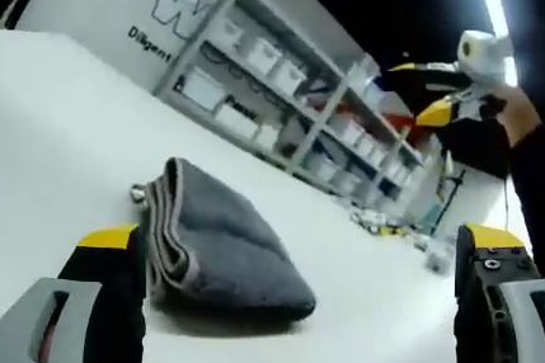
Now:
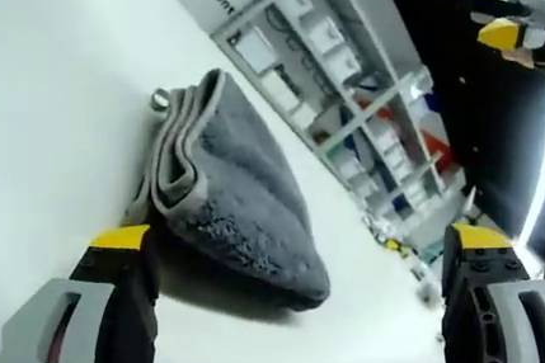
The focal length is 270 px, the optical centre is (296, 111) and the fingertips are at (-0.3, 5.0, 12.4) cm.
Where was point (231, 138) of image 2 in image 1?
[202, 212]
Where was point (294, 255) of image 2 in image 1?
[277, 282]
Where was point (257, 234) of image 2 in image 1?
[243, 277]
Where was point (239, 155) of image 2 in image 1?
[212, 222]
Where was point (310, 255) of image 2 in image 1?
[291, 277]
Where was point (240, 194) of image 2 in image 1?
[221, 253]
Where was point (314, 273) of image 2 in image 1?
[298, 290]
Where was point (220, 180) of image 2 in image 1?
[202, 248]
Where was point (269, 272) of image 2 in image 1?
[260, 299]
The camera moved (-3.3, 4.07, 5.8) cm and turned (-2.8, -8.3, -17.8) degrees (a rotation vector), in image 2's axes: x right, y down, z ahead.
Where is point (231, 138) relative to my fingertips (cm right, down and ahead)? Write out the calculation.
Same point in image 1: (202, 212)
Lens distortion: too large to triangulate
Estimated depth ≈ 21.3 cm
Right of the camera = (x − centre x) × depth ÷ focal length = (231 − 296) × 21.3 ÷ 270 = -5.1 cm
Down from the camera = (y − centre y) × depth ÷ focal length = (138 − 111) × 21.3 ÷ 270 = 2.1 cm
Offset = (right, down, depth) − fingertips = (-5.1, 2.1, 21.3) − (-0.3, 5.0, 12.4) = (-4.8, -2.9, 8.9) cm
If I closed now, would that point be between the fingertips? no
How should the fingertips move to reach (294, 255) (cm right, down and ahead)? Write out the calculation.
Same point in image 1: (277, 282)
Lens distortion: too large to triangulate
Estimated depth ≈ 16.6 cm
Right of the camera ≈ -0.2 cm
Down from the camera ≈ 9.9 cm
Offset = (right, down, depth) − fingertips = (-0.2, 9.9, 16.6) − (-0.3, 5.0, 12.4) = (0.1, 4.9, 4.2) cm
If I closed now, would that point be between the fingertips? no
